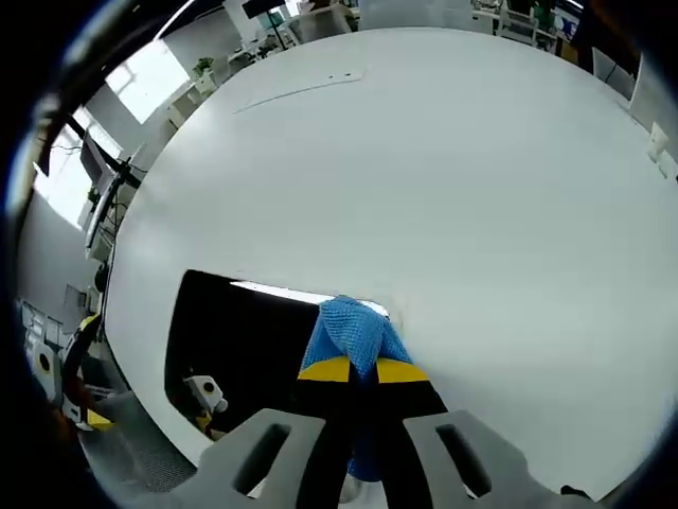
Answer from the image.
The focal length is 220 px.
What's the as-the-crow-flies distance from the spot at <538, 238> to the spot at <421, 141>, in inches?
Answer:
The distance is about 5.7 inches.
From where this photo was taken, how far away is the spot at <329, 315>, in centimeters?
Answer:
10.7 centimeters, roughly.
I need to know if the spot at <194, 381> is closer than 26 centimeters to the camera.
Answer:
yes
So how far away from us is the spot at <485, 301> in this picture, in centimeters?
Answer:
I'd estimate 12.8 centimeters.
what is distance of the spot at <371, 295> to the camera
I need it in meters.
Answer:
Looks like 0.149 meters.
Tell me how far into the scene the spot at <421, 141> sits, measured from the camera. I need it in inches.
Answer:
Looks like 7.8 inches.
